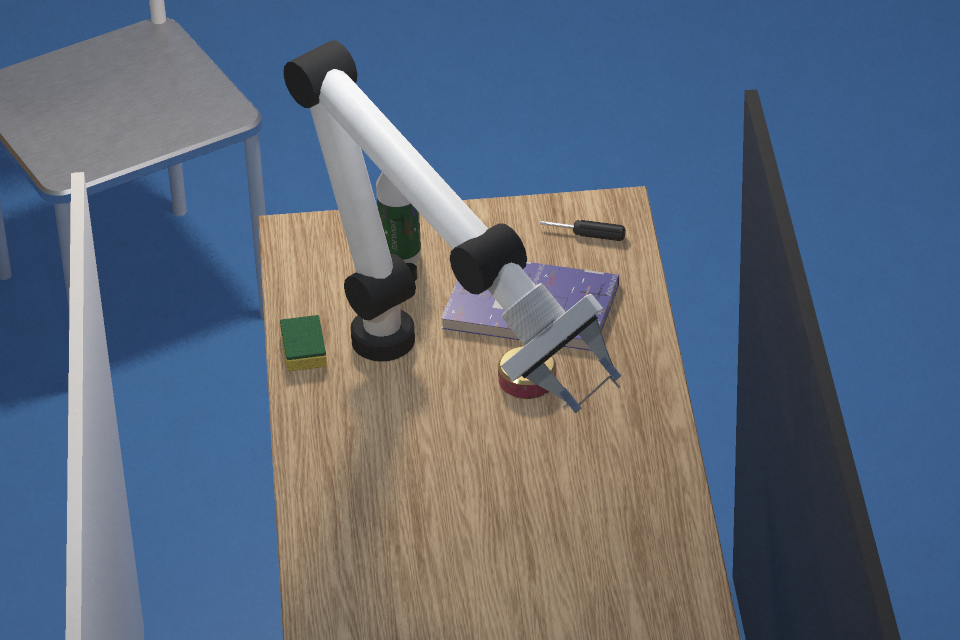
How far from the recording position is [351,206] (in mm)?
4811

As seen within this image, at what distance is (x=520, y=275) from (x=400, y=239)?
0.56m

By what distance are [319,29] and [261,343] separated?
41.05 inches

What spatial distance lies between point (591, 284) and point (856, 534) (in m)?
0.78

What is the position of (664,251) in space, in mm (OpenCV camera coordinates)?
(359, -133, 6517)

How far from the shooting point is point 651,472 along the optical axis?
4724 millimetres

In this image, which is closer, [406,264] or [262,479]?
[406,264]

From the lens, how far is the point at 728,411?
6.15 metres

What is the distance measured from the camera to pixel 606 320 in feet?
16.36

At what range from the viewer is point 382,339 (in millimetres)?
4913

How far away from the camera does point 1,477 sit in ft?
19.91

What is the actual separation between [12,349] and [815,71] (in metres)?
1.79

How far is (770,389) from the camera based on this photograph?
5.12 meters

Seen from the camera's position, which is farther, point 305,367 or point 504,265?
point 305,367

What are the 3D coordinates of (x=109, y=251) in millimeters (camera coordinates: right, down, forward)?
(-726, -134, 6569)

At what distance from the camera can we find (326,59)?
15.504 ft
